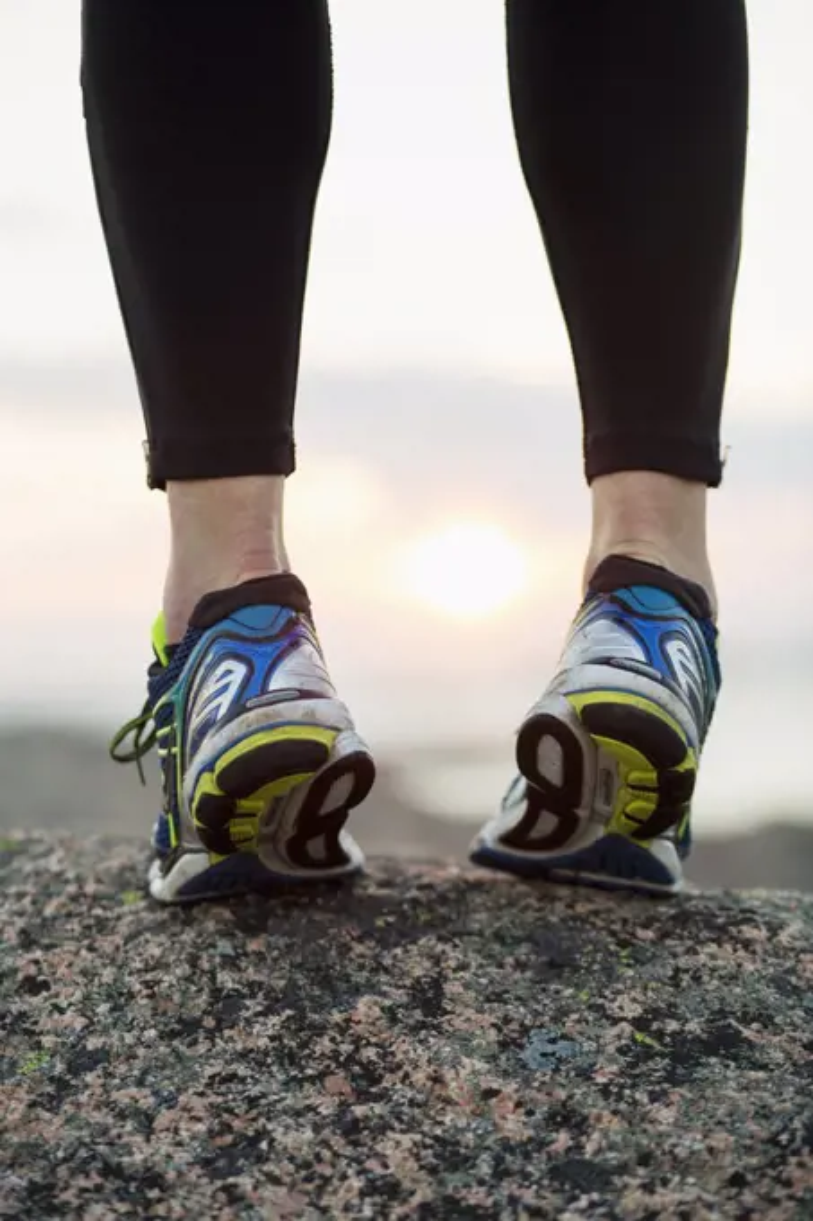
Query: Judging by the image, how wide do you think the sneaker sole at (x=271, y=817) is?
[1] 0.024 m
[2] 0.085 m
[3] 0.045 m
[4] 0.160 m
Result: 2
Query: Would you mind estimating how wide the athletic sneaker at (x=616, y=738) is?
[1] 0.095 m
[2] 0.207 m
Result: 1
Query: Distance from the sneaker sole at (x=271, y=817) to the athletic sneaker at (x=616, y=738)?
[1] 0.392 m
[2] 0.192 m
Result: 2
